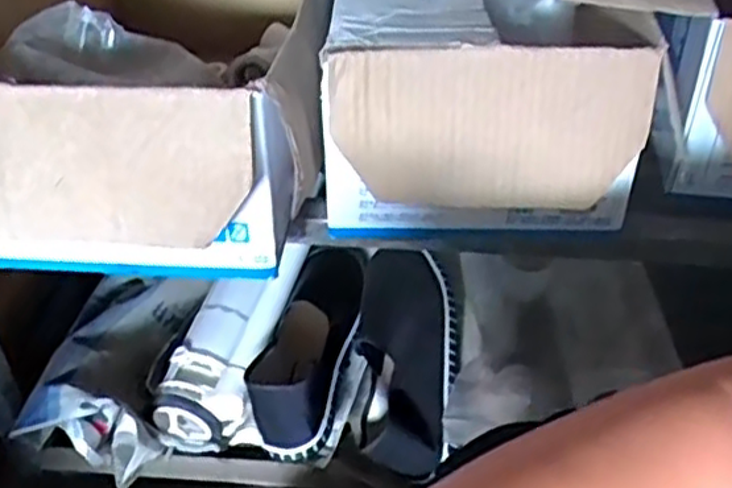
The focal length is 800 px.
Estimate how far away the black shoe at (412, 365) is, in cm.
82.4
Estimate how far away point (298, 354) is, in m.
0.801
